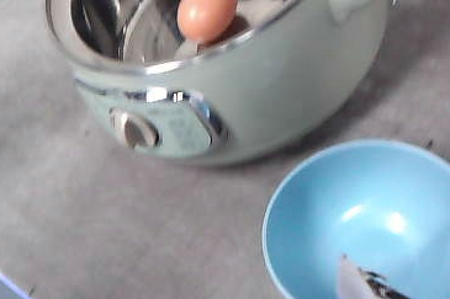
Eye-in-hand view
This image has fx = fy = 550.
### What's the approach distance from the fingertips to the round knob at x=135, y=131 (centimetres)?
26.1 centimetres forward.

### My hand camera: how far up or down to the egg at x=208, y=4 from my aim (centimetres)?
4.1 centimetres up in the wrist view.

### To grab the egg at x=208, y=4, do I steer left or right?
Should be right.

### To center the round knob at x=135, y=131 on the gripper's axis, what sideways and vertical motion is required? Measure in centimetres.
Move the gripper 1.3 centimetres left and 4.0 centimetres down.

